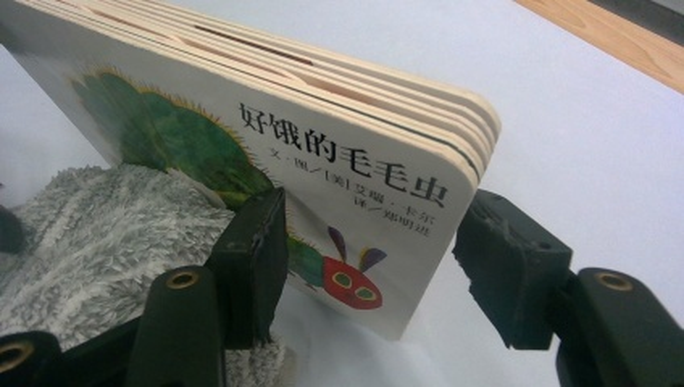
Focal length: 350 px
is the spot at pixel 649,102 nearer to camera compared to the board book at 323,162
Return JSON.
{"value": false}

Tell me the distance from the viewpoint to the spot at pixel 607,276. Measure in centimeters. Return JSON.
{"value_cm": 6.8}

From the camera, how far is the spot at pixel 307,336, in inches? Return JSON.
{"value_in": 6.5}

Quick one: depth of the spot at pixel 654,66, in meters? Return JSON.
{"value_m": 0.296}

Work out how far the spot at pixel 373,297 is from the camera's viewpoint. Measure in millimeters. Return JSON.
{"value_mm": 125}

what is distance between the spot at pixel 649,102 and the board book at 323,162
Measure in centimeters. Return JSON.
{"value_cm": 28.0}

